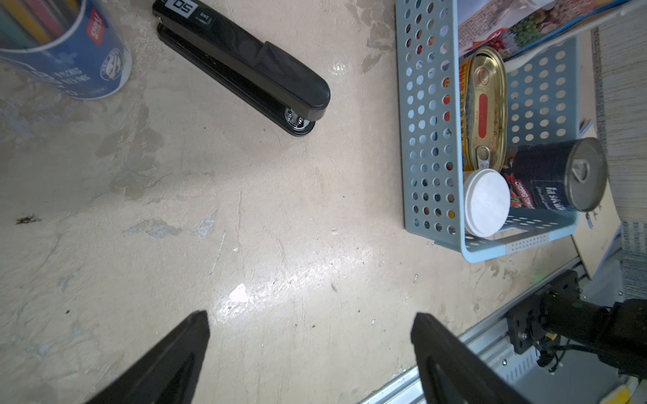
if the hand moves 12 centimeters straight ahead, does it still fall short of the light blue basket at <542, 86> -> Yes.
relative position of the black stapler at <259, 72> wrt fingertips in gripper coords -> Left: 4.1 centimeters, then up: 8.9 centimeters, then forward: 13.2 centimeters.
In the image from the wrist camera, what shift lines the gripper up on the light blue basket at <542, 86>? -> Right: 31.1 centimeters, then up: 7.4 centimeters.
